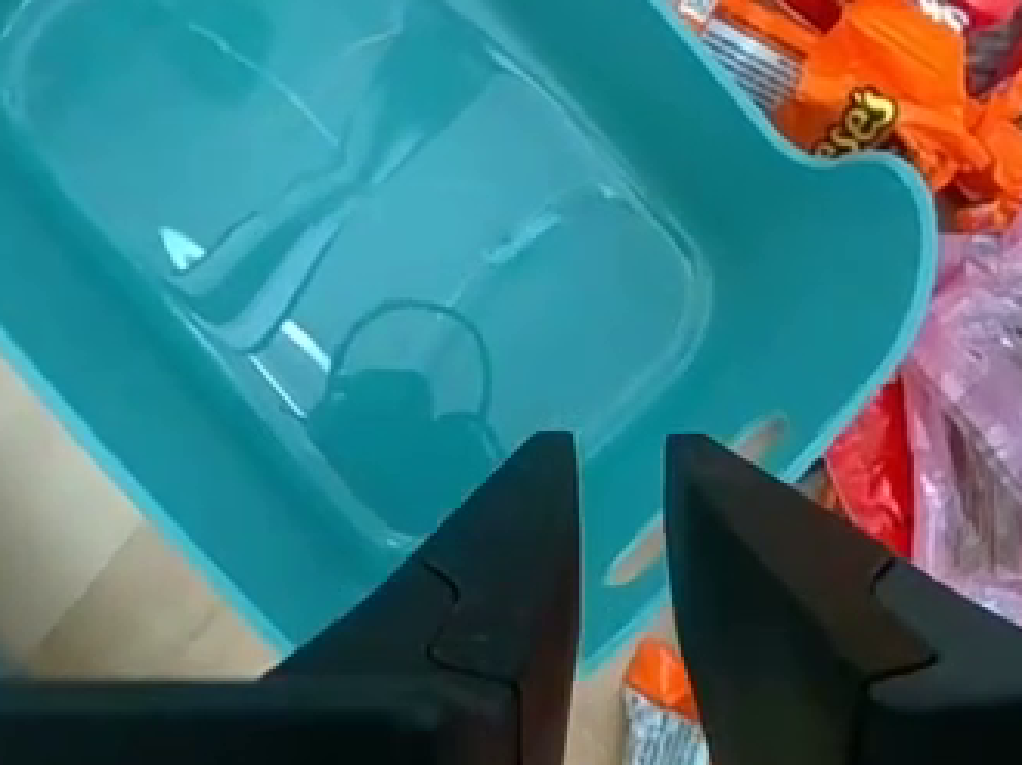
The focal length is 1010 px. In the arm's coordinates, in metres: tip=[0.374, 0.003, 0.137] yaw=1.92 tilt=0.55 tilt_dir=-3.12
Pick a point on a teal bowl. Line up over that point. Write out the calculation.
Teal bowl: at (320, 205)
Spot straight below the gripper: (476, 481)
Gap right in the picture ≈ -0.041 m
Gap up in the picture ≈ 0.067 m
Picture right, in the arm's axes = (cos(yaw), sin(yaw)) = (cos(1.92), sin(1.92)) = (-0.342, 0.940)
Picture up, in the arm's axes = (-sin(yaw), cos(yaw)) = (-0.940, -0.342)
Move = gap right × picture right + gap up × picture up = -0.041 × (-0.342, 0.940) + 0.067 × (-0.940, -0.342) = (-0.049, -0.061) m
New position = tip + move = (0.374, 0.003) + (-0.049, -0.061) = (0.325, -0.058) m
Length of the move = √((-0.049)² + (-0.061)²) = 0.078 m
Lined up before moving (within 0.02 m)? 0.078 ≥ 0.02, so no
